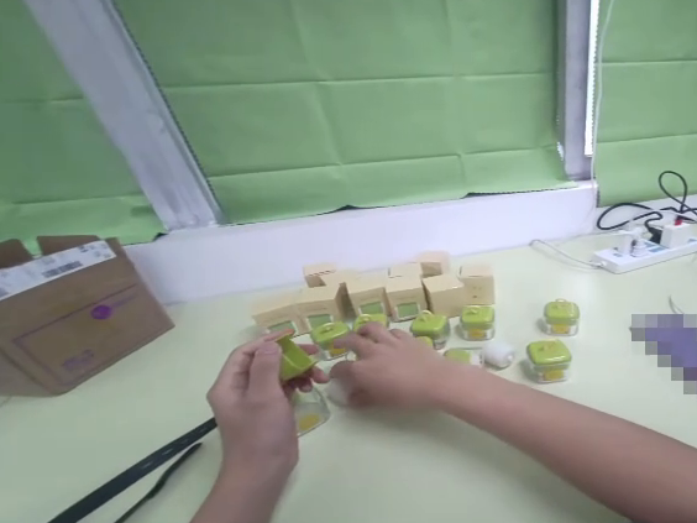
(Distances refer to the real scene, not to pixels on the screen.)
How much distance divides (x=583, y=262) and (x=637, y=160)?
0.354 meters

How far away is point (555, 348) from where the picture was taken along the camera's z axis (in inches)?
15.47

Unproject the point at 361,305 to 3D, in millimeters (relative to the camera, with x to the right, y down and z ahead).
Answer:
(22, 84, 609)

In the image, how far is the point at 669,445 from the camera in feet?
0.688

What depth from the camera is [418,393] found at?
349 millimetres

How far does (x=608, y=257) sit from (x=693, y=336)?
0.280m

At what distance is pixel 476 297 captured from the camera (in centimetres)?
58.3

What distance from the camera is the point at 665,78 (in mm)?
589

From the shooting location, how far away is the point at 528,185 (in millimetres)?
796

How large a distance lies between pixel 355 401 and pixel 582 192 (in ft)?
2.176

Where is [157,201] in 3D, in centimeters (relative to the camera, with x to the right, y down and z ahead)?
(-30.0, -13.9, 82.3)

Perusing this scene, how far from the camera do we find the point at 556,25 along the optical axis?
63.0 centimetres

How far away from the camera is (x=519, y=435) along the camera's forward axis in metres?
0.276

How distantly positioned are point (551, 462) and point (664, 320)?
28.5cm

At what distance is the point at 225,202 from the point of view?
85.1 cm

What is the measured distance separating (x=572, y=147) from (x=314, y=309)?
653 mm

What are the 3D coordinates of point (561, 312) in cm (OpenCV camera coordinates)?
(26.7, 9.0, 46.0)
